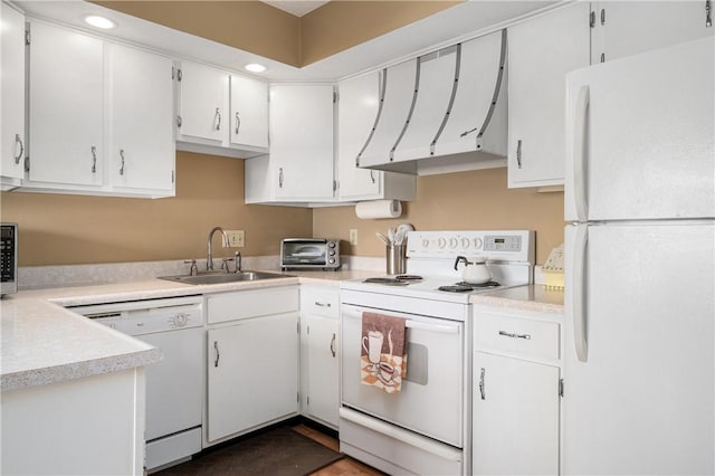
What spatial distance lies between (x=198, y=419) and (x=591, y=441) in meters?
1.89

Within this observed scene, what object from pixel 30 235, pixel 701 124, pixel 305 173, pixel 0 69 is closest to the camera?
pixel 701 124

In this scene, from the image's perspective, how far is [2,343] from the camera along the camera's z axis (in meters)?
1.15

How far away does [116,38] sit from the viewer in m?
2.40

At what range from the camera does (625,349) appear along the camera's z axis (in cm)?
135

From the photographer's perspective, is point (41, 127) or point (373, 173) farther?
point (373, 173)

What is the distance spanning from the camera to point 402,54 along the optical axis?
2.66 m

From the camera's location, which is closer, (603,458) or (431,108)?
(603,458)

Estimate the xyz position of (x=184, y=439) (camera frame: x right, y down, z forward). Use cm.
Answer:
(-90, 105, 236)

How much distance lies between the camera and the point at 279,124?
3.08 metres

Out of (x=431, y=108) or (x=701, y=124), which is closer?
(x=701, y=124)

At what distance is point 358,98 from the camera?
295 cm

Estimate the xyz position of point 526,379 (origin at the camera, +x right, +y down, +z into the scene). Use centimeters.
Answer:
(67, 56, 181)

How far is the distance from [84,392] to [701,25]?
7.58 feet

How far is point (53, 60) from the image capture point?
86.4 inches

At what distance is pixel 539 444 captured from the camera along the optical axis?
1776 mm

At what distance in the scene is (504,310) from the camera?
1.87 m

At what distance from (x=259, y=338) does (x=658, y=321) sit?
6.58 feet

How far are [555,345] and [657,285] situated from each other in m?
0.53

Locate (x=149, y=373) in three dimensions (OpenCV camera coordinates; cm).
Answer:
(-101, 66, 221)

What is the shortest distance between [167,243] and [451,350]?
1.95 metres

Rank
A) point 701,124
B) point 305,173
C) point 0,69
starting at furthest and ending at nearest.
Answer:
point 305,173, point 0,69, point 701,124

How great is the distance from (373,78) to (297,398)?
2.07 metres
